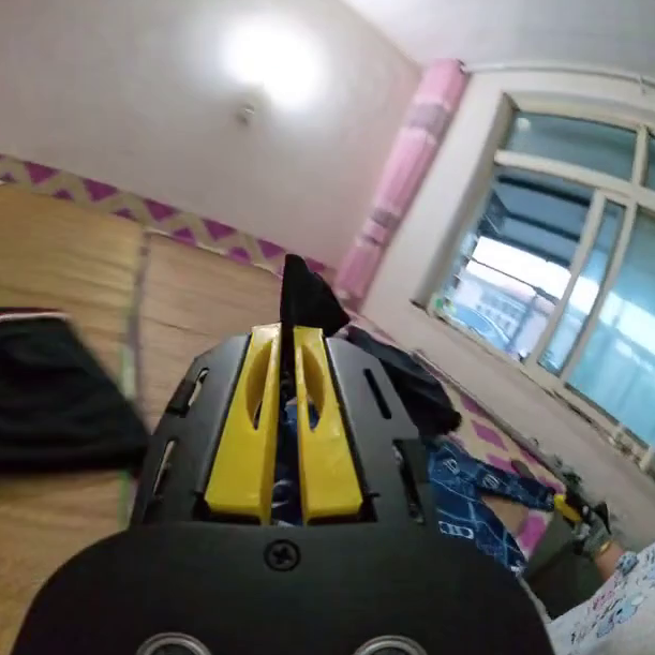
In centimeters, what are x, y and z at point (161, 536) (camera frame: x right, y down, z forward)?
(-3.1, 4.1, 4.4)

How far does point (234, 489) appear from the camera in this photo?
6.2cm

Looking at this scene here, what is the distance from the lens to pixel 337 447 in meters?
0.075

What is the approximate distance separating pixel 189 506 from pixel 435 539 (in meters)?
0.053

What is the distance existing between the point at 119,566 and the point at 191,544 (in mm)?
15

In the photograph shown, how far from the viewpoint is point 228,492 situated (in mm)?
61

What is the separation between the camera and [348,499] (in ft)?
0.209

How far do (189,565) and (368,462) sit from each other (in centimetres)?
4.7

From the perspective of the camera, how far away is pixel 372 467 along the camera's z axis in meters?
0.071

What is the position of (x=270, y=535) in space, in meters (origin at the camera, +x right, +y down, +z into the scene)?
(-0.010, 0.040, 0.049)

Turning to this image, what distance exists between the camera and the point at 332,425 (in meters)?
0.081

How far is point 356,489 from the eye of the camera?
0.216 feet

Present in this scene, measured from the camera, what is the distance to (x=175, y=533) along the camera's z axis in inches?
1.80

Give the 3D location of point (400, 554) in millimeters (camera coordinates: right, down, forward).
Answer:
(15, 43, 47)

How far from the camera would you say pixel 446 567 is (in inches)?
1.77
